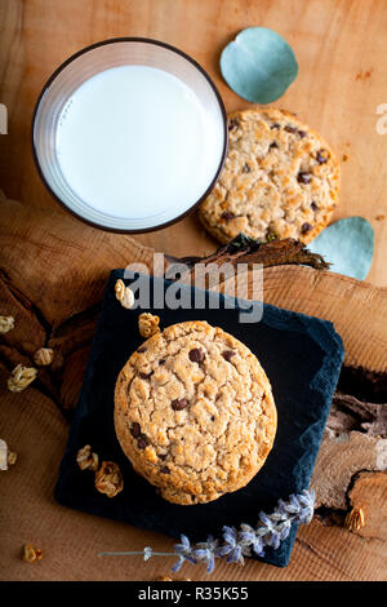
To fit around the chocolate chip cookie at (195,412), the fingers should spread 7.1 centimetres.
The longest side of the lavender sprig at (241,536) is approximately 8.8 centimetres.
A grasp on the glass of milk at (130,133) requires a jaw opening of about 7.9 centimetres.
